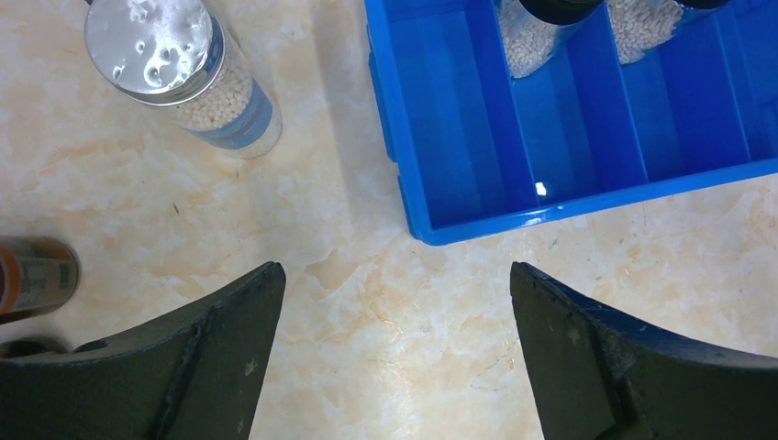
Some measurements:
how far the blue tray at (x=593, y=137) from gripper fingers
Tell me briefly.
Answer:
I'd put it at 26.4 centimeters.
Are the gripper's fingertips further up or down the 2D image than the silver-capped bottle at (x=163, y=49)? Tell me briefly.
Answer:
The gripper's fingertips are further down in the 2D image.
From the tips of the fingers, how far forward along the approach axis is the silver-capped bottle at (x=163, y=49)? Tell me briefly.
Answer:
9.0 centimeters from the fingertips.
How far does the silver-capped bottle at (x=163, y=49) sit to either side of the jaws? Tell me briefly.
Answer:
Should be 10.4 centimeters left.
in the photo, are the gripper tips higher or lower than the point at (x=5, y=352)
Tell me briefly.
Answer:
The gripper tips are higher in the photo.
